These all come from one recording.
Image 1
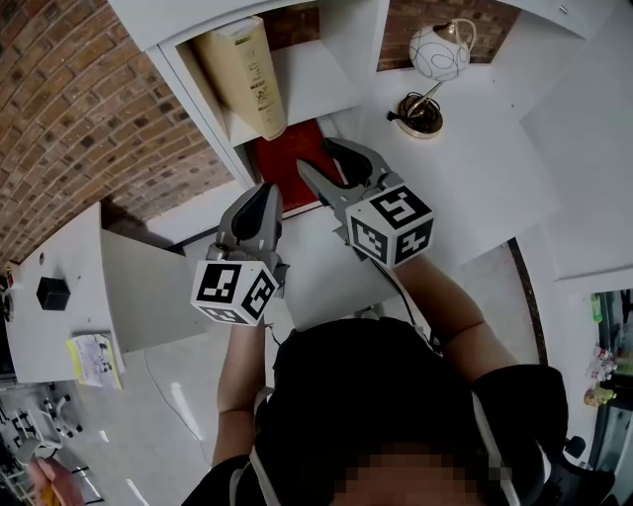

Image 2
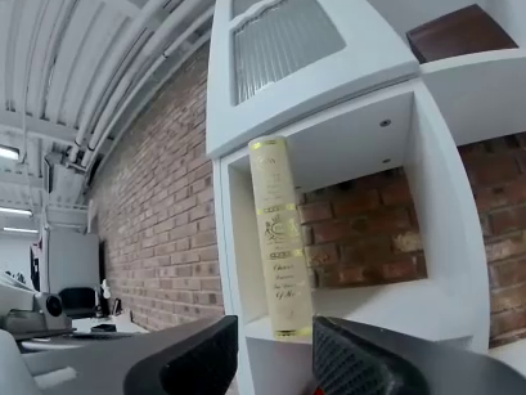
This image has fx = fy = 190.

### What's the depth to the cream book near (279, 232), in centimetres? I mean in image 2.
19.8cm

